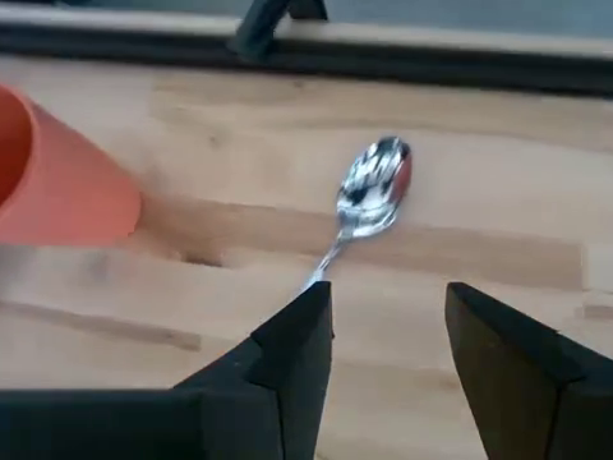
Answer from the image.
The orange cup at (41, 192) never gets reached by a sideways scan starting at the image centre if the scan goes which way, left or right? right
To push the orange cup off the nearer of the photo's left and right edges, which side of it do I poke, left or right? right
